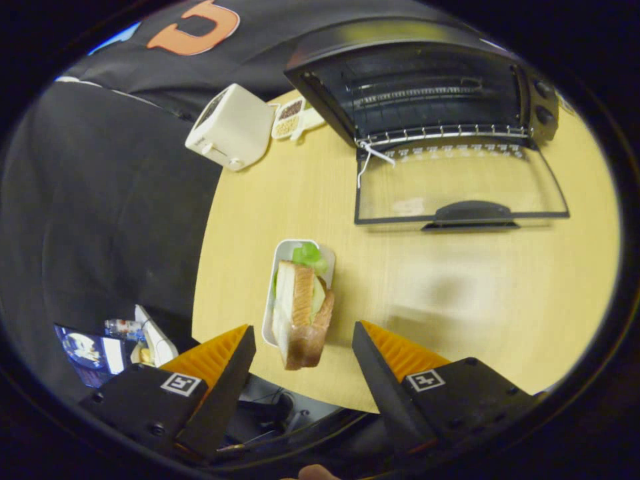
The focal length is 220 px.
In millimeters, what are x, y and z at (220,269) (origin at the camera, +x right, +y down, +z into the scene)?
(-223, 75, 443)

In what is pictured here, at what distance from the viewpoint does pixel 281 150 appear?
0.447 m

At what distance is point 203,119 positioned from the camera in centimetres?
34.9

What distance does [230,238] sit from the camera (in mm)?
454

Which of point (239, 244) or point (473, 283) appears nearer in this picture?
point (473, 283)

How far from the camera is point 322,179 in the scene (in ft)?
1.212

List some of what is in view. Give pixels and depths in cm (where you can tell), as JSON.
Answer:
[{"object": "sandwich", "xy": [301, 313], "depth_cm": 15.0}, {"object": "round wooden worktop", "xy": [471, 293], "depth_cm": 20.2}, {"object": "white tray", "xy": [287, 257]}, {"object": "white toaster", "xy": [231, 127], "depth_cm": 33.1}, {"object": "toaster oven", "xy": [425, 87]}]

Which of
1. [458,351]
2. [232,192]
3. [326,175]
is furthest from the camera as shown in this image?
[232,192]

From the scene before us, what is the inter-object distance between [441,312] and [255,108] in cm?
56.0

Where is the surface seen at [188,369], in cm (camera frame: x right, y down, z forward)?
(-6.3, 7.3, 7.1)

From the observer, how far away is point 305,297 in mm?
155

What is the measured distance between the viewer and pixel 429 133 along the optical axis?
0.237m

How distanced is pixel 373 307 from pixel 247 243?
285 mm

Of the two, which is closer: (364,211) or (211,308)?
(364,211)

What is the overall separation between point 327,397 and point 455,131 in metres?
0.488

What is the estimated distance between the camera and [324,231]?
33.7 cm

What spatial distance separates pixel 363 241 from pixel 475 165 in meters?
0.217

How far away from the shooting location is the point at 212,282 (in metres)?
0.444
